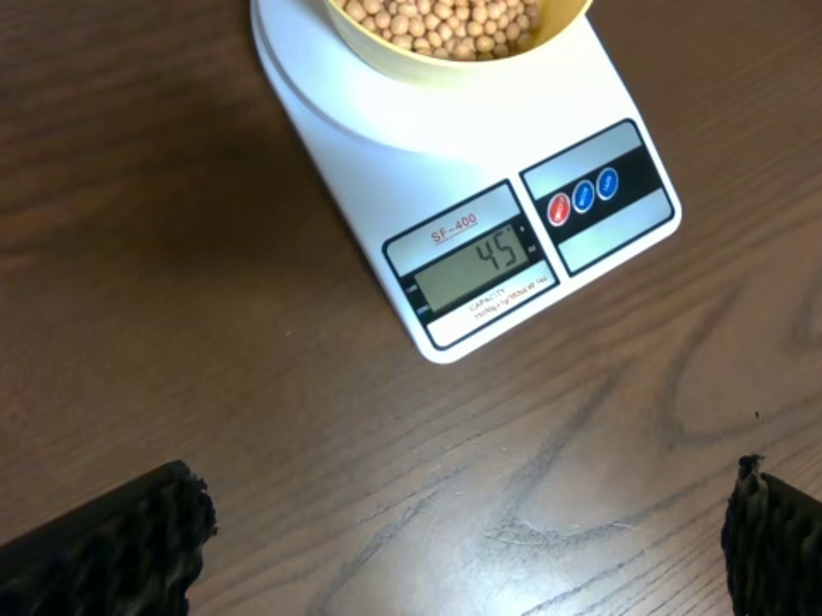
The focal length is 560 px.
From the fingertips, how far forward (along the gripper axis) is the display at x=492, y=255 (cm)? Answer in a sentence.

Only counting the approach direction, the display at x=492, y=255 is forward of the fingertip plane by 16.9 cm.

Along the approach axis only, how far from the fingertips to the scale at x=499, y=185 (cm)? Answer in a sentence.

Measured along the approach axis, the fingertips are short of the scale at x=499, y=185 by 18.3 cm.

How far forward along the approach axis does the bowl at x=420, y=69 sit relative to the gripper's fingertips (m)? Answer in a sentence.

To be level with the bowl at x=420, y=69, the gripper must still advance 0.144 m.

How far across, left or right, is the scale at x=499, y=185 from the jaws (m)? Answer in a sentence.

For the fingers to line up with the scale at x=499, y=185, the hand should shift 0.012 m to the right.

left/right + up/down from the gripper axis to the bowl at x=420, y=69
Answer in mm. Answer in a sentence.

The in-plane displacement from the gripper axis to the bowl at x=420, y=69 amounts to 18 mm to the left and 62 mm up.

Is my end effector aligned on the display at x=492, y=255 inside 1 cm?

No.

